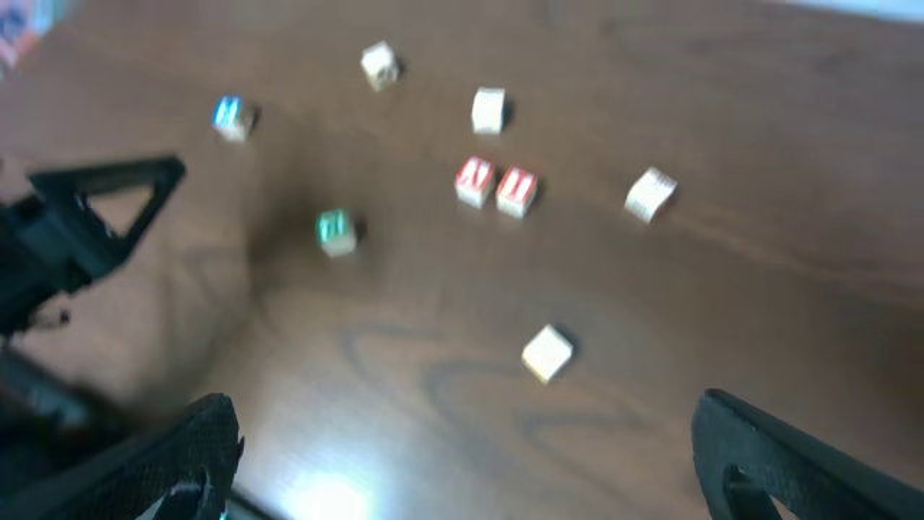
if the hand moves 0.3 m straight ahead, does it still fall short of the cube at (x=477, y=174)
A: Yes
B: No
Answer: A
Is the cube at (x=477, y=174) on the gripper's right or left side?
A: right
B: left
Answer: A
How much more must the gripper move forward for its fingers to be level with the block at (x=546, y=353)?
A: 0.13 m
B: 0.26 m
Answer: B
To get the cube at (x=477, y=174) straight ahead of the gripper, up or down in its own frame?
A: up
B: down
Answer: B
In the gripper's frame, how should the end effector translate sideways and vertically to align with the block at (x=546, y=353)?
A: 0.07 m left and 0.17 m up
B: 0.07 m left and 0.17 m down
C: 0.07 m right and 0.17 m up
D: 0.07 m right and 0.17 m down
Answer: D
